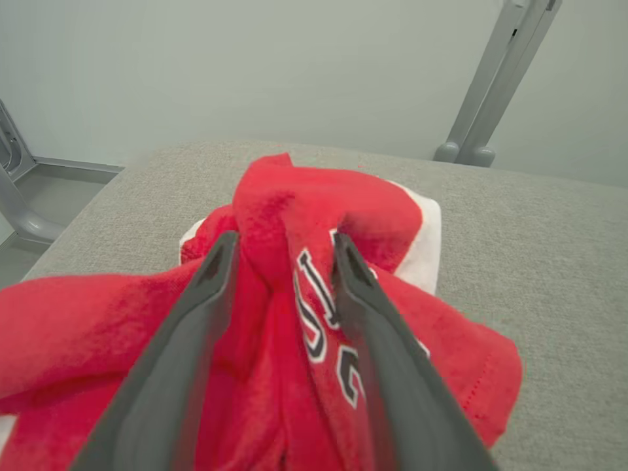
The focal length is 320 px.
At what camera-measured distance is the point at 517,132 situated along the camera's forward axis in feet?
1.896

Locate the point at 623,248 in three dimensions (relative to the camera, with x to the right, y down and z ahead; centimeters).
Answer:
(23.2, 1.0, 25.8)

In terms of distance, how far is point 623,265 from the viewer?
9.60 inches

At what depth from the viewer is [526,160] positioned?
2.022 feet

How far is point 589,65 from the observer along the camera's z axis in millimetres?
489

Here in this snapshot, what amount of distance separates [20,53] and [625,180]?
1158 millimetres

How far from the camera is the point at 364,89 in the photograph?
0.553 meters

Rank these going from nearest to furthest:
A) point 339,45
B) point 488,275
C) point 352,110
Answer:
point 488,275 → point 339,45 → point 352,110

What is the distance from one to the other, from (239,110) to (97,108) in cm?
31.9

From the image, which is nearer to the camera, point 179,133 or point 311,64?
point 311,64

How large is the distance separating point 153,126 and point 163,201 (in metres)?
0.486

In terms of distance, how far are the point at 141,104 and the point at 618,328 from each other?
74.1 centimetres

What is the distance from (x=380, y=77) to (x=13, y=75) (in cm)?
71.5

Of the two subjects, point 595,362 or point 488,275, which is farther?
point 488,275

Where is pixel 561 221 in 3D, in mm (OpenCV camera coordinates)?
(198, -12, 275)

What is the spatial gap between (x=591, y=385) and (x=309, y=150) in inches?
10.70

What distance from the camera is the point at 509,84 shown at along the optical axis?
519 millimetres

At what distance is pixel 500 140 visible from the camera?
58.9 centimetres

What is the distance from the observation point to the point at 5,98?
588 millimetres

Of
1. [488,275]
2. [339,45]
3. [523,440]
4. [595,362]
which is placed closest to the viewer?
[523,440]

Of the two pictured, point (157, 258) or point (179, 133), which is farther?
point (179, 133)

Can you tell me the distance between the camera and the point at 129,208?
0.807 feet

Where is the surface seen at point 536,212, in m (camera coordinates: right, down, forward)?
(0.183, -0.019, 0.281)
